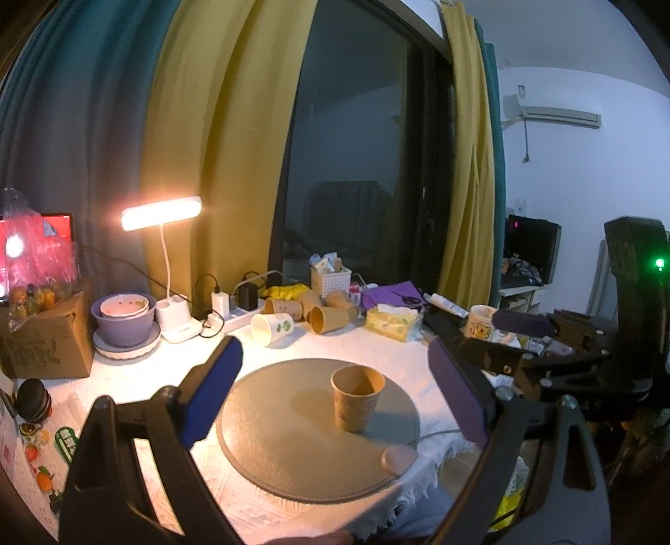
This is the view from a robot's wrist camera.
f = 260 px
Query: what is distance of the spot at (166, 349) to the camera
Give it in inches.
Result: 17.7 inches
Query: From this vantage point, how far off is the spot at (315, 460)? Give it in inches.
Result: 10.4 inches
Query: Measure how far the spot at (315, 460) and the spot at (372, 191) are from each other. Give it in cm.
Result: 104.5 centimeters
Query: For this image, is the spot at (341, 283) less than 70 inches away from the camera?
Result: yes
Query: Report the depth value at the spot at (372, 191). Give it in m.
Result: 1.097 meters
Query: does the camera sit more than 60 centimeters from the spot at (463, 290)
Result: yes
